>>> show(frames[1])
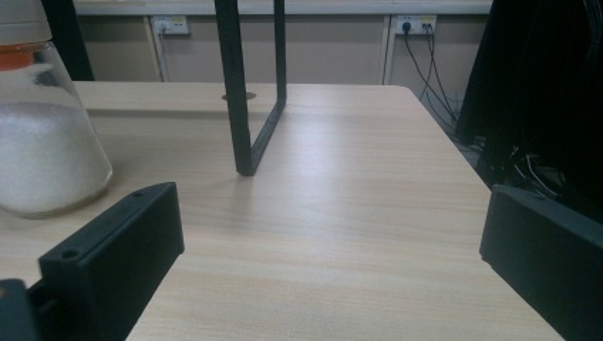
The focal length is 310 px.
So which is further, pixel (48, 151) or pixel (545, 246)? pixel (48, 151)
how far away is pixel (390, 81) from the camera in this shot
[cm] about 153.9 centimetres
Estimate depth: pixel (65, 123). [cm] about 24.0 centimetres
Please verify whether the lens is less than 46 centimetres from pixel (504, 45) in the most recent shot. no
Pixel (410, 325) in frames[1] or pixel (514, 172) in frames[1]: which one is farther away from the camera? pixel (514, 172) in frames[1]
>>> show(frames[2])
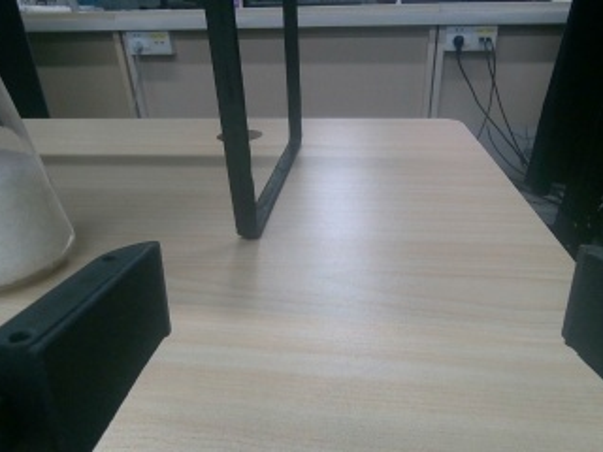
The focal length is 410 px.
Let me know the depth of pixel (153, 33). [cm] about 151.1 centimetres
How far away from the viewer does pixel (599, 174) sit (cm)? about 106.0 centimetres
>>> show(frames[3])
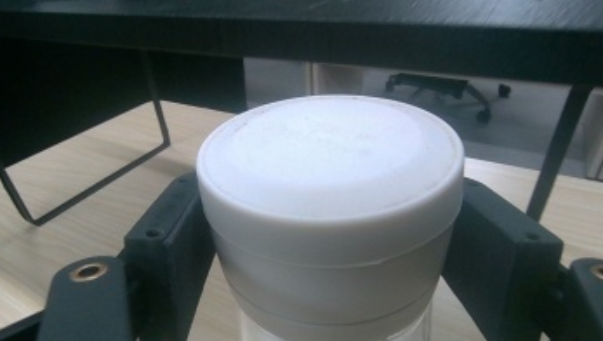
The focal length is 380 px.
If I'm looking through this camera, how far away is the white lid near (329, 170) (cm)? about 6.6 centimetres
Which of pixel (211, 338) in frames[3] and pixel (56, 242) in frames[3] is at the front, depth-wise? pixel (211, 338) in frames[3]
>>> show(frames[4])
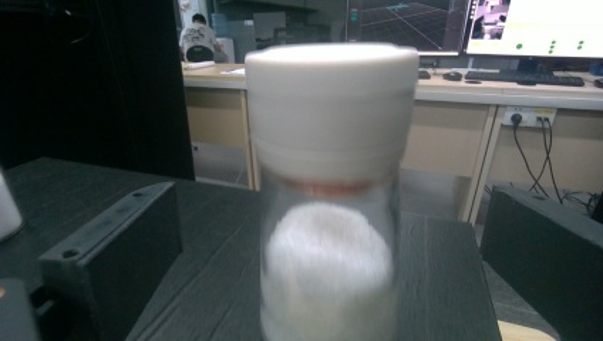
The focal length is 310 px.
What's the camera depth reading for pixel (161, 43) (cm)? about 122.7 centimetres
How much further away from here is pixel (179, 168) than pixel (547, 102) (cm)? about 31.7 centimetres
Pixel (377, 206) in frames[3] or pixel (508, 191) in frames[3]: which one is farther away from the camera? pixel (508, 191) in frames[3]
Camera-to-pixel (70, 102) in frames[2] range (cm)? about 169.3 centimetres
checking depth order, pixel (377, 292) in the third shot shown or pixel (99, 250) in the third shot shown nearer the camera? pixel (377, 292) in the third shot shown
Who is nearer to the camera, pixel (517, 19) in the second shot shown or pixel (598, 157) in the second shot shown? pixel (598, 157) in the second shot shown
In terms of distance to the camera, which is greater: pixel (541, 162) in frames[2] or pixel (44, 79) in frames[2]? pixel (44, 79) in frames[2]
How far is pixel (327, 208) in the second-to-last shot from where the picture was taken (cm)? about 5.7 centimetres
